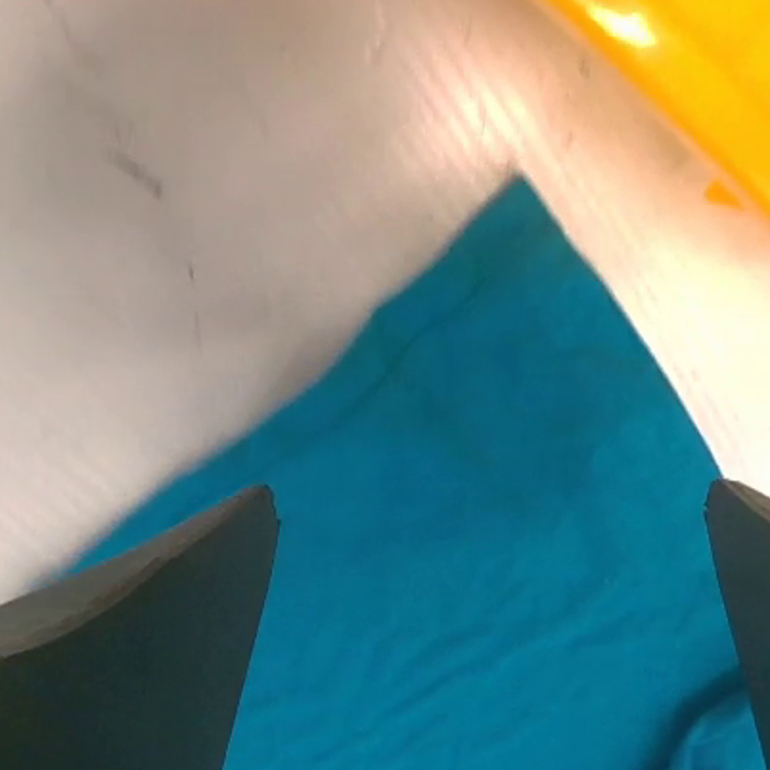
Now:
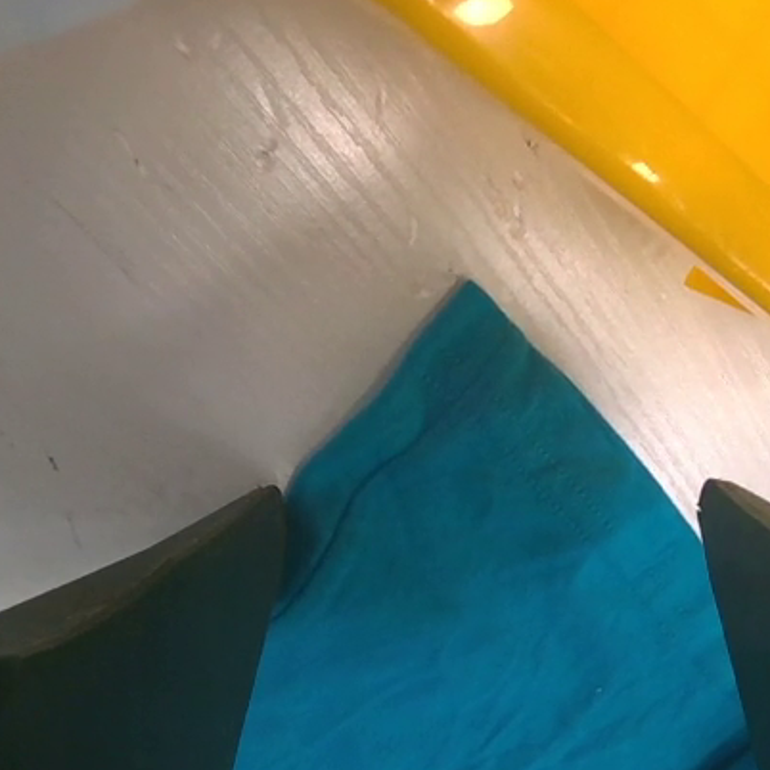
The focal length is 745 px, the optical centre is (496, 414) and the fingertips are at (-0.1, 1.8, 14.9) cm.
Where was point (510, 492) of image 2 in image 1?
[539, 368]
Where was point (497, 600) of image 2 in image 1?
[519, 466]
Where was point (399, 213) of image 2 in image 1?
[472, 115]
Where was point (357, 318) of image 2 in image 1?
[429, 195]
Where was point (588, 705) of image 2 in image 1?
[596, 594]
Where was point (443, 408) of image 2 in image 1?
[489, 281]
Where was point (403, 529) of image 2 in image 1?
[444, 381]
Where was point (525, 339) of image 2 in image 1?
[564, 233]
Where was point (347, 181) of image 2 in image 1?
[435, 84]
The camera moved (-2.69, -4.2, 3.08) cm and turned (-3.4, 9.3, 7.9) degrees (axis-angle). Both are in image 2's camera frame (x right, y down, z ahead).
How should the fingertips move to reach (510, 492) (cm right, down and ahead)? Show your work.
Same point in image 1: (539, 368)
Lens distortion: small
Without the rotation = (539, 368) rotated by (3.4, -9.3, -7.9) degrees = (408, 326)
Parallax in y = 326 − 492 = -166 px
Pixels from centre = 326 − 414 = -88 px
Depth = (focal length × move down − pixels from centre × move ahead) / parallax = (745 × (-4.2) − (-88) × 3.08) / (-166) = (-3129 − (-271.04)) / (-166) = -2857.96 / (-166) = 17.2 cm
Right of the camera = (x − centre x) × depth / focal length = (510 − 496) × 17.2 / 745 = 0.3 cm
Down from the camera = (y − centre y) × depth / focal length = (492 − 414) × 17.2 / 745 = 1.8 cm
From the fingertips = (right, down, depth) − fingertips = (0.3, 1.8, 17.2) − (-0.1, 1.8, 14.9) = (0.4, 0.0, 2.3) cm
Between the fingers? maybe
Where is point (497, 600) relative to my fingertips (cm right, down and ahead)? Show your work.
Same point in image 1: (519, 466)
Lens distortion: small
Without the rotation = (519, 466) rotated by (3.4, -9.3, -7.9) degrees = (402, 427)
Parallax in y = 427 − 600 = -173 px
Pixels from centre = 427 − 414 = 13 px
Depth = (focal length × move down − pixels from centre × move ahead) / parallax = (745 × (-4.2) − 13 × 3.08) / (-173) = (-3129 − 40.04) / (-173) = -3169.04 / (-173) = 18.3 cm
Right of the camera = (x − centre x) × depth / focal length = (497 − 496) × 18.3 / 745 = 0.0 cm
Down from the camera = (y − centre y) × depth / focal length = (600 − 414) × 18.3 / 745 = 4.6 cm
From the fingertips = (right, down, depth) − fingertips = (0.0, 4.6, 18.3) − (-0.1, 1.8, 14.9) = (0.1, 2.8, 3.4) cm
Between the fingers? no
